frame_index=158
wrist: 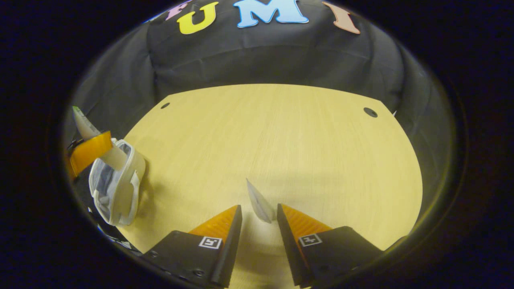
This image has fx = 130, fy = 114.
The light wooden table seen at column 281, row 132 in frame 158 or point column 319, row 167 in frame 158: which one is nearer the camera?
I'd say point column 319, row 167 in frame 158.
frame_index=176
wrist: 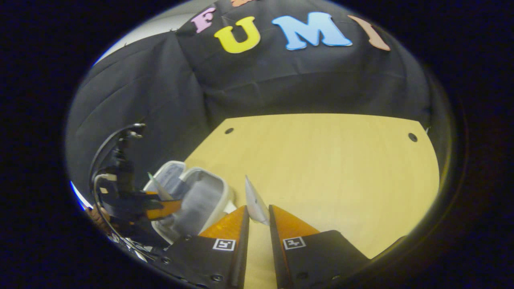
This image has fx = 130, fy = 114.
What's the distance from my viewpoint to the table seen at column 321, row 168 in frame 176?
About 31.0 cm.
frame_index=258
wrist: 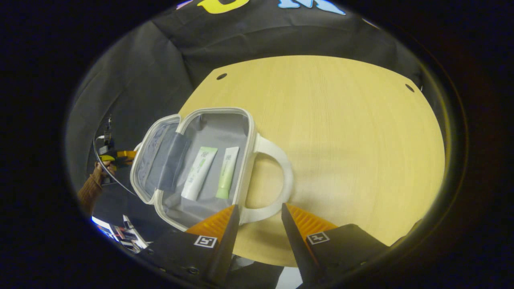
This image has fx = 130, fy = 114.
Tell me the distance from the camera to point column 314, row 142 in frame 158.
Depth: 23.5 cm.
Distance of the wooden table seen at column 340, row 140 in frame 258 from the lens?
Looks like 21.1 cm.
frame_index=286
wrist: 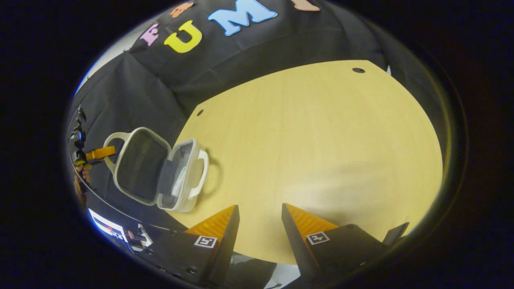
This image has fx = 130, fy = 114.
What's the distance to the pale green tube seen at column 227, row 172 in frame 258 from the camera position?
It's 24.8 cm away.
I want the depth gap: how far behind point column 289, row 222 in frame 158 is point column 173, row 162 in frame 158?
My estimate is 15.1 cm.
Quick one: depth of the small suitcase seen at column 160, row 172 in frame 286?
40.5 cm.
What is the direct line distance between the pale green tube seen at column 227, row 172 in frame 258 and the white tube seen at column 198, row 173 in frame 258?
Estimated: 7.0 cm.
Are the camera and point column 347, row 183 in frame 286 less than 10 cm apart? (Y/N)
N
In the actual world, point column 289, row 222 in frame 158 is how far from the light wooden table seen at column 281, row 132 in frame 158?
About 20.4 cm, straight-line.
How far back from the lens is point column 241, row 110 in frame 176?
About 98.3 cm from the camera.
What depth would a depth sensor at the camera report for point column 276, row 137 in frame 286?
Roughly 32.3 cm from the viewpoint.
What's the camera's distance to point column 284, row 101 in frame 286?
Estimated at 38.6 cm.
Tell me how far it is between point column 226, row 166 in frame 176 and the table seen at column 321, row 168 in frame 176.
approx 31.5 cm
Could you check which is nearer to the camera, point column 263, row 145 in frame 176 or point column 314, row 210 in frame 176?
Point column 314, row 210 in frame 176 is nearer.
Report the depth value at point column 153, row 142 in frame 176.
About 90.5 cm from the camera.
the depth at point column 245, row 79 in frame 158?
Looks like 64.4 cm.
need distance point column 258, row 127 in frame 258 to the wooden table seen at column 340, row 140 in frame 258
The distance is about 18.1 cm.
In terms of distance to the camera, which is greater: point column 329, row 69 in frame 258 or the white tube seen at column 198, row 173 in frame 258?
I'd go with point column 329, row 69 in frame 258.
